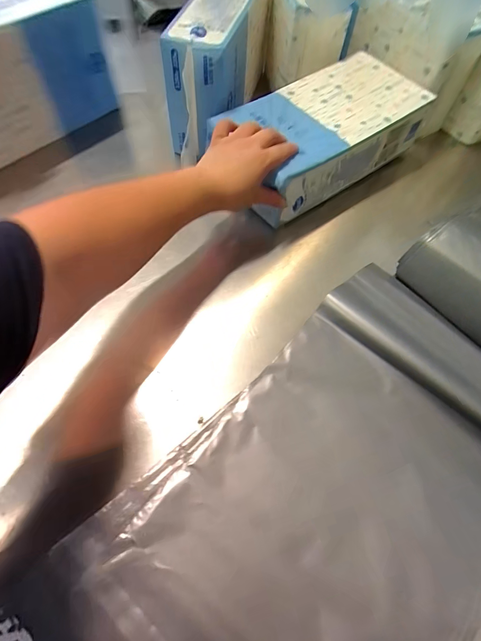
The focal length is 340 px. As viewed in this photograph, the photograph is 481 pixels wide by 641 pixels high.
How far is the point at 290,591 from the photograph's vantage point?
0.286 meters

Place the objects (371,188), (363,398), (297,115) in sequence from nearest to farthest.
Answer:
1. (363,398)
2. (297,115)
3. (371,188)

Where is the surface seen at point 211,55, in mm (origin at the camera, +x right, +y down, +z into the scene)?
(-37, -341, 439)

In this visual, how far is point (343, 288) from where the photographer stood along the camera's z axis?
1.362 feet

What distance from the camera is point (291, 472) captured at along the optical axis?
0.332 meters

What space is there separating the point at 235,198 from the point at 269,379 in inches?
8.49

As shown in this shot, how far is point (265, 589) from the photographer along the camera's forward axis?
0.287m

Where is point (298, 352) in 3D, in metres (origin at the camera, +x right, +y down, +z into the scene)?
(0.065, 0.035, 0.379)

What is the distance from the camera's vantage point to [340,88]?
52.4 cm

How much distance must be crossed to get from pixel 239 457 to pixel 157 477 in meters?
0.080

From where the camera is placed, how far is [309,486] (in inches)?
12.83

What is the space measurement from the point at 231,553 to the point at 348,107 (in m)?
0.587

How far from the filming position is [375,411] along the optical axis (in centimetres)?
35.8

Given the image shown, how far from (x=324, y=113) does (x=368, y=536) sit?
0.535 metres

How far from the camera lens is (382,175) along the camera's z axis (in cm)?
59.6

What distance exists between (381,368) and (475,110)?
1.797ft

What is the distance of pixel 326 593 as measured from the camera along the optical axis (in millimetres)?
286

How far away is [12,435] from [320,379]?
0.346 metres

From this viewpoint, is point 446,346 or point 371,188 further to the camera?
point 371,188

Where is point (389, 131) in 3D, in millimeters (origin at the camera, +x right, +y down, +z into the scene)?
(220, -279, 503)

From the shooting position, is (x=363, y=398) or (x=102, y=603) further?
(x=363, y=398)

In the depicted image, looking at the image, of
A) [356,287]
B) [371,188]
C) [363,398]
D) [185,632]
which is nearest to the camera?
[185,632]

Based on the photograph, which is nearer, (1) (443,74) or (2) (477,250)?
(2) (477,250)
